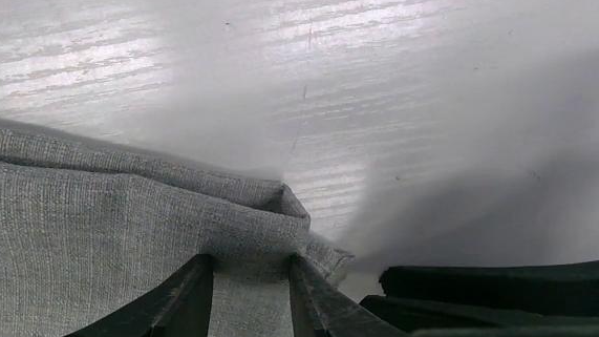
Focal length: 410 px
Question: Along the viewing direction, how far away is the fabric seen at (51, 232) (inches)? Leave out the unit.
Answer: 5.8

Question: left or right of the gripper, the fabric?
Answer: left

